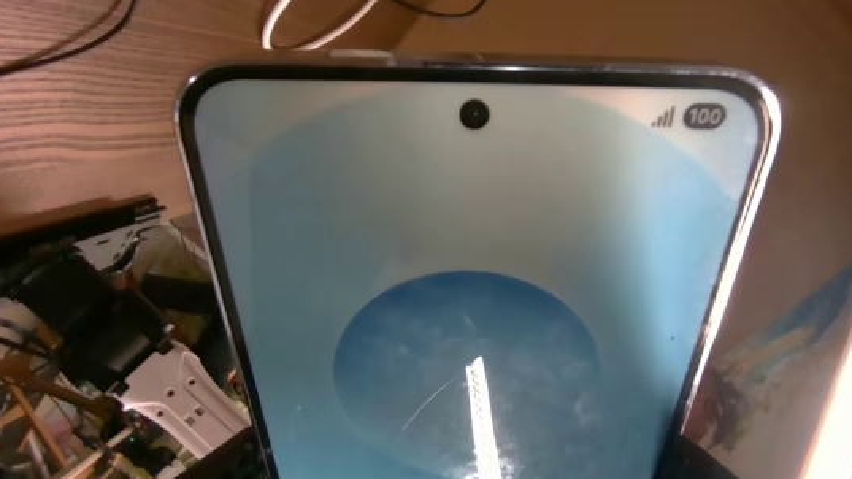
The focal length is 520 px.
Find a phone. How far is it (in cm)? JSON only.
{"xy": [475, 221], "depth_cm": 6.8}
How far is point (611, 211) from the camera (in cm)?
6.6
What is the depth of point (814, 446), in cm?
182.7
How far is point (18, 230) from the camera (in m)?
0.438
